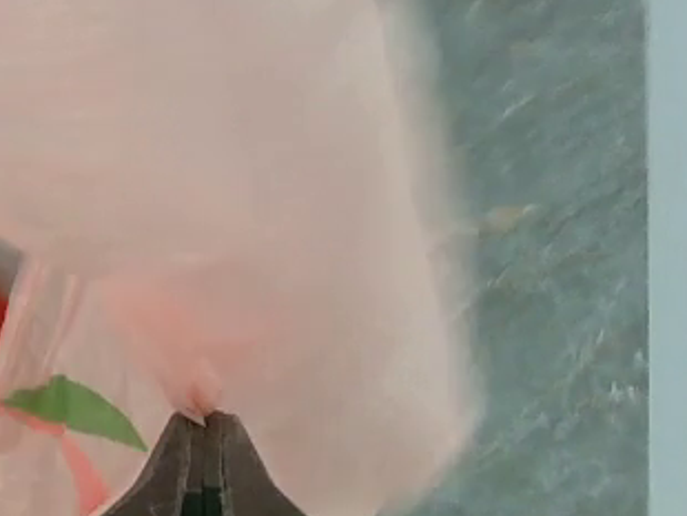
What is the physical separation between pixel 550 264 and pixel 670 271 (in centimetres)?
9.2

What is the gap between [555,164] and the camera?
0.464 meters

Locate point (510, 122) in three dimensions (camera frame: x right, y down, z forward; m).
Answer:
(0.080, -0.066, 0.447)

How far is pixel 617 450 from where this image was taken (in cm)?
49.2

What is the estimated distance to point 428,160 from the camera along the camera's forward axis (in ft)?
1.371

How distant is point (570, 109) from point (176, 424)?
0.375 metres

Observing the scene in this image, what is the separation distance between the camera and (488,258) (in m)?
0.438

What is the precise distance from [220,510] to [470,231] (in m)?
0.344

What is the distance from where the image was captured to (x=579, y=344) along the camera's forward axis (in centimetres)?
47.5

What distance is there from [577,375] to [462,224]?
11.1cm

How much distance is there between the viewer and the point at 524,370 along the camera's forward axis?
452 millimetres

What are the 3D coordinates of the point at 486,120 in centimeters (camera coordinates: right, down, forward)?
(6.7, -6.6, 43.7)

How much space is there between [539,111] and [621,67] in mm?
66

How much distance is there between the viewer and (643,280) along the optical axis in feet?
1.648

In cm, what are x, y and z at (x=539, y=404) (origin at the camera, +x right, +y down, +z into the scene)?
(9.9, 7.5, 45.8)

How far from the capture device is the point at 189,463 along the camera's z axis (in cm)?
11.7

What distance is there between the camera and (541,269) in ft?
1.506
